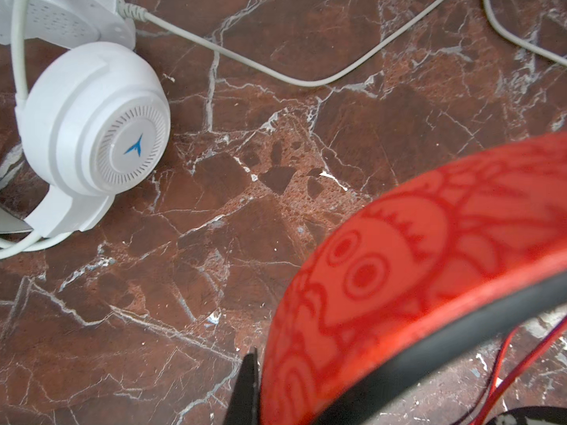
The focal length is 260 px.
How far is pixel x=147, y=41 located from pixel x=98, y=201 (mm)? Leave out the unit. 142
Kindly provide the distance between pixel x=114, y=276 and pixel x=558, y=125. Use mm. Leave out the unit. 408
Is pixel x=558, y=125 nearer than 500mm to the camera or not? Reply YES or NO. YES
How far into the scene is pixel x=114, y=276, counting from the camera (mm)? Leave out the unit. 222
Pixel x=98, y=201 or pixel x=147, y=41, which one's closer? pixel x=98, y=201
